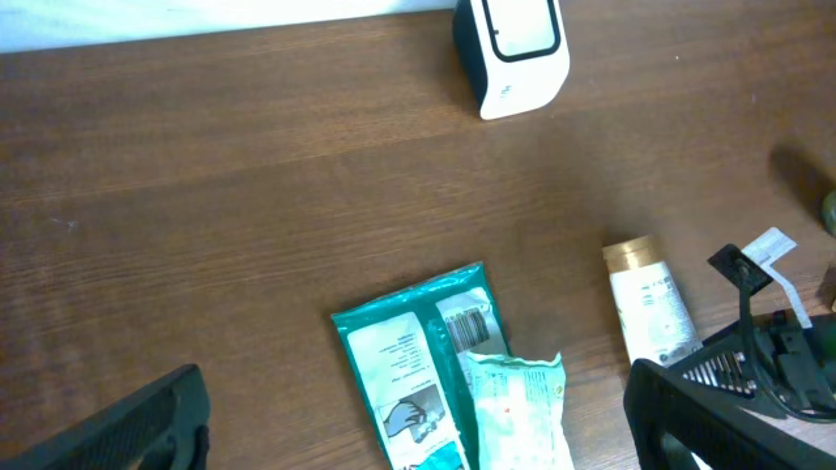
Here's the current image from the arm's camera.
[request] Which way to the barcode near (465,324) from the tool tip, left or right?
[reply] right
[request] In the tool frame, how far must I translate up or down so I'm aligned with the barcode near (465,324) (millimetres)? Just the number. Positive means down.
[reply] 158
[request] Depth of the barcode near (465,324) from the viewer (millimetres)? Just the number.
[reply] 367
